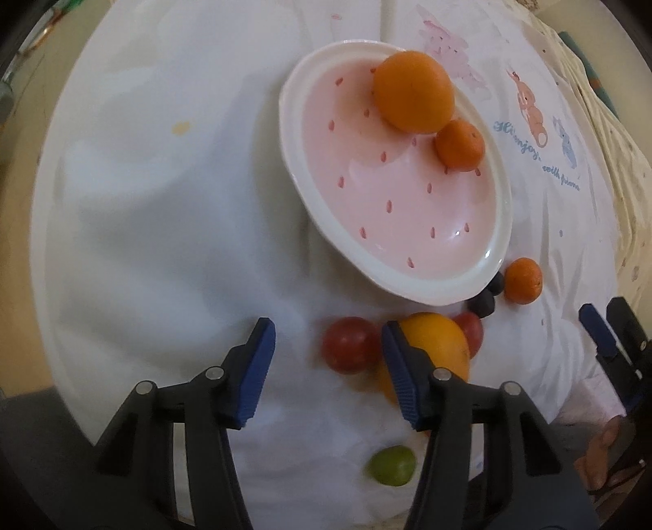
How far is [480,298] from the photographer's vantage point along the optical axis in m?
0.17

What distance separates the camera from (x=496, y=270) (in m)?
0.15

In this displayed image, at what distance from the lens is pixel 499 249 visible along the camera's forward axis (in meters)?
0.16

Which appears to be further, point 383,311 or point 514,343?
point 514,343

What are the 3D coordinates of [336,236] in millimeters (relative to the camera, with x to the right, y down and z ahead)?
(4, -12, 115)

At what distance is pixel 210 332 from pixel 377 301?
0.307 feet

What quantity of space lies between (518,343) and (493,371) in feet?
0.16

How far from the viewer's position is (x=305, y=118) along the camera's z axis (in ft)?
0.41

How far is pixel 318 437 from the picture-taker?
0.12 metres

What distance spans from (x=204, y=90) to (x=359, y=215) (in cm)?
11.6

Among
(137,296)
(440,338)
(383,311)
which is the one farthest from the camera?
(383,311)

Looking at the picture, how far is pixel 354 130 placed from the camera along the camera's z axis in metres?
0.15

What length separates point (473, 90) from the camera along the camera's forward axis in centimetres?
19.6

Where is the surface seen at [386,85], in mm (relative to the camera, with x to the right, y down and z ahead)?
(37, -109, 125)

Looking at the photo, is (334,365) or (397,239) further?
(397,239)

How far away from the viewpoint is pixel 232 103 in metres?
0.11

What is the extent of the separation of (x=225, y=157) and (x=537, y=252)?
12.19 inches

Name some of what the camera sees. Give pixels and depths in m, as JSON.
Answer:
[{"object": "pink strawberry-pattern plate", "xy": [322, 204], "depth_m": 0.118}, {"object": "red tomato", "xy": [351, 345], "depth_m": 0.120}, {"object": "small tangerine", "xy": [459, 143], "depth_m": 0.152}, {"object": "green grape", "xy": [392, 465], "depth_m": 0.118}]
